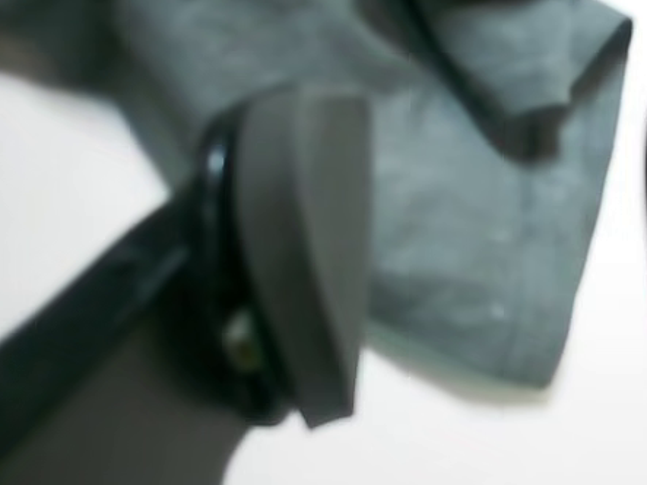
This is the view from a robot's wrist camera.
<question>camera to the t-shirt @ (489, 233) distance pls
Answer in cm. Roughly is fine. Digits only.</question>
<answer>21</answer>
<question>Determine whether the spot at pixel (332, 322) or the spot at pixel (247, 478) is closer to the camera.</question>
<answer>spot at pixel (332, 322)</answer>
<question>Which is at less depth: the spot at pixel (256, 32) or the spot at pixel (234, 330)?</question>
<answer>spot at pixel (234, 330)</answer>
<question>What's the depth to the spot at pixel (183, 79) (cm)? Roughly is fine. Digits only.</question>
<answer>20</answer>
<question>What's the depth of the spot at pixel (571, 56) in this frame (cm)? Roughly is fine. Digits only.</question>
<answer>21</answer>
<question>what is distance of the spot at pixel (416, 396) to the camera
Answer in cm. Roughly is fine. Digits only.</question>
<answer>21</answer>
<question>Find the real distance, not the image one, between the t-shirt @ (489, 233) and the spot at pixel (234, 330). Answer in cm. Roughly is fine. Digits only.</question>
<answer>13</answer>
